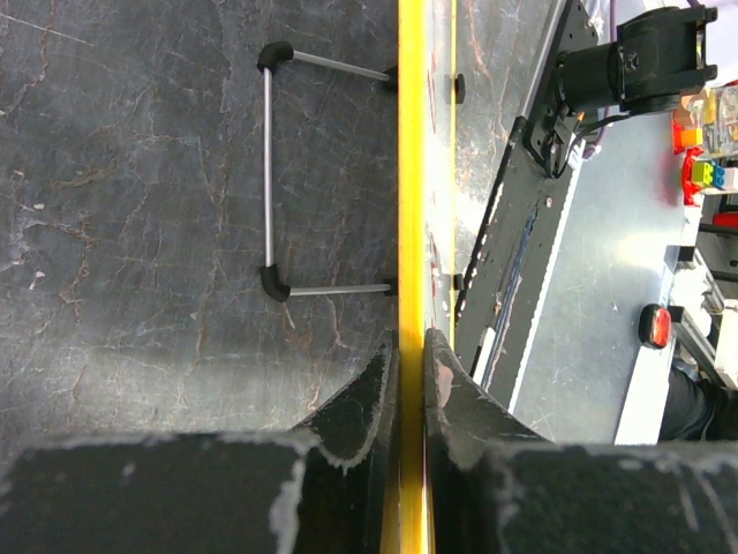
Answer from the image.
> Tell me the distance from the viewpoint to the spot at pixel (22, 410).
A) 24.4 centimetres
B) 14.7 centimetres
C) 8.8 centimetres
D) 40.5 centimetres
A)
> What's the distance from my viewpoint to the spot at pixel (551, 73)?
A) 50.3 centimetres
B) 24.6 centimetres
A)
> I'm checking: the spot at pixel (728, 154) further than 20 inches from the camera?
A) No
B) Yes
B)
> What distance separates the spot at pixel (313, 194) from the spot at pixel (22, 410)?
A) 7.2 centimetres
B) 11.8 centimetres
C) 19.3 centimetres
C)
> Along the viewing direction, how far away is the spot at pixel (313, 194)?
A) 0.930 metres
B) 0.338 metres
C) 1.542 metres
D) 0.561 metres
B)
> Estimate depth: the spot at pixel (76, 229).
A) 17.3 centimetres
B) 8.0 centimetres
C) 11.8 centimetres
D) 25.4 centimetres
D)
